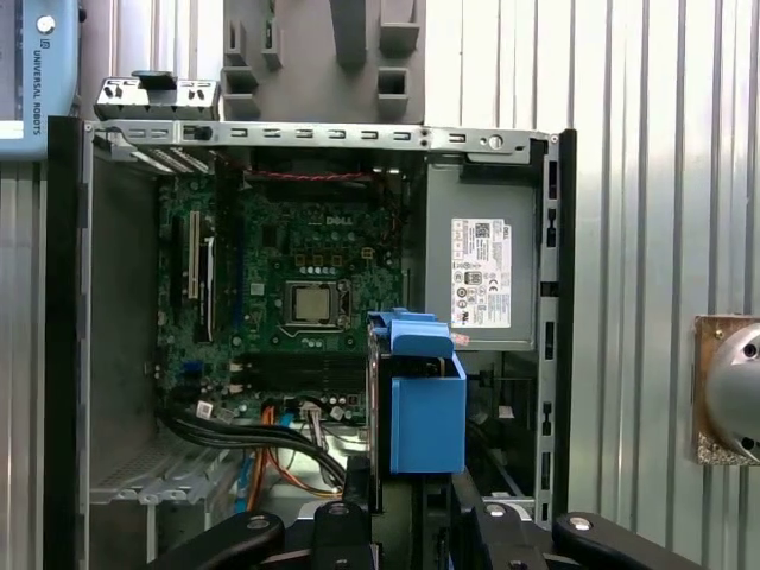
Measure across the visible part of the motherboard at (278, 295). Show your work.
True span ≈ 24.4 cm
Opposite edges: (158, 294), (401, 297)
Apparent span = sqrt((401 - 158)^2 + (297 - 294)^2) = 243 px
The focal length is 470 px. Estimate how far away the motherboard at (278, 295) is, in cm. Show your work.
Depth = focal length * true span / apparent span = 470 * 24.4 / 243 = 47.2 cm
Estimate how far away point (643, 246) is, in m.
0.50
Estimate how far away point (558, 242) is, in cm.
32.7
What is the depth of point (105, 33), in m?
0.48
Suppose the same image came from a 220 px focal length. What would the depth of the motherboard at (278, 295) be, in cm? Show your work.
Depth = focal length * true span / apparent span = 220 * 24.4 / 243 = 22.1 cm
